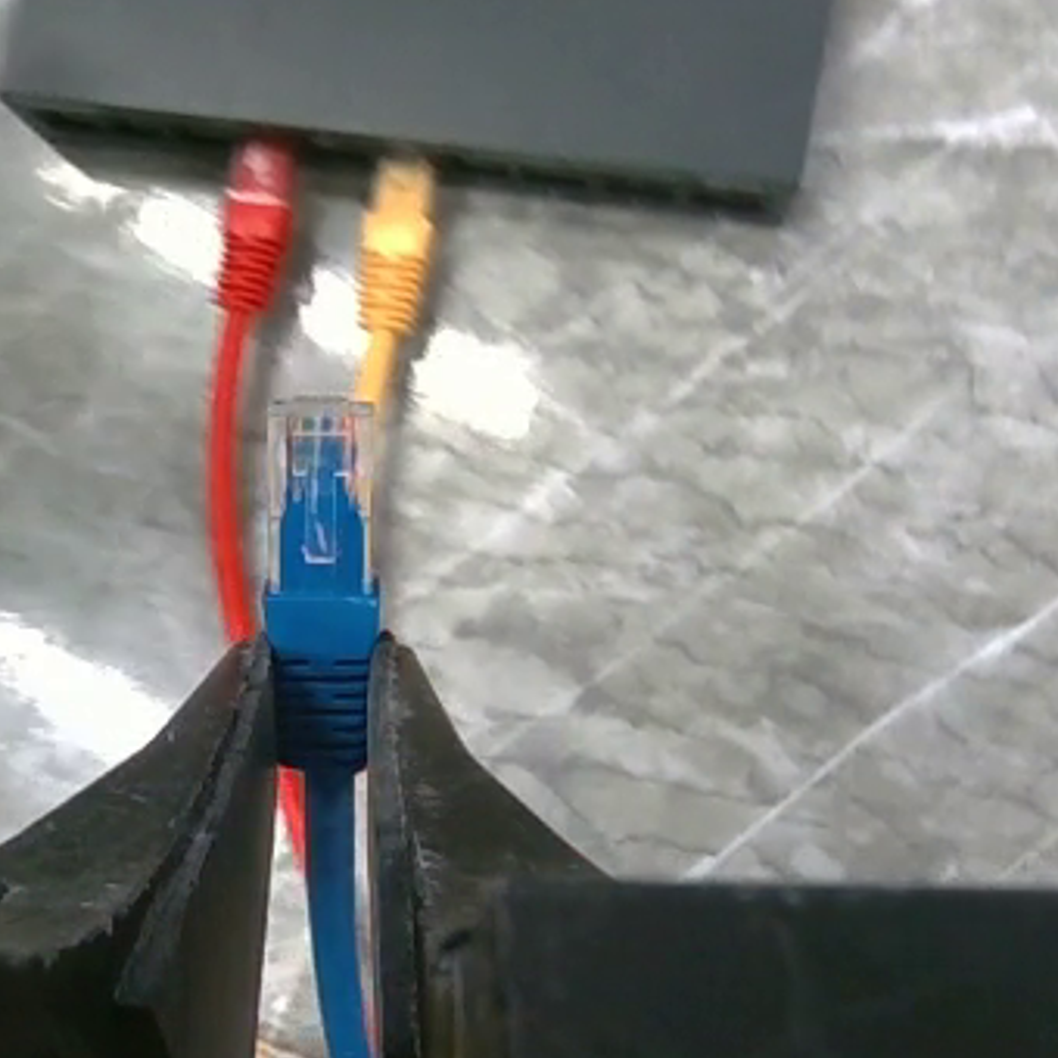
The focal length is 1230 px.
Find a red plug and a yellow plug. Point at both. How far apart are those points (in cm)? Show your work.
Red plug: at (262, 163), depth ≈ 24.2 cm
Yellow plug: at (393, 266), depth ≈ 23.7 cm
Gap in the image plane ≈ 3.4 cm
Depth gap = 24.2 − 23.7 = 0.5 cm
Distance = √(gap in the image plane² + depth gap²) = √(3.4² + 0.5²) = 3.4 cm
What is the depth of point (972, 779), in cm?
22.6
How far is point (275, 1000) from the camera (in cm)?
24.6
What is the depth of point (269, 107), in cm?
23.6
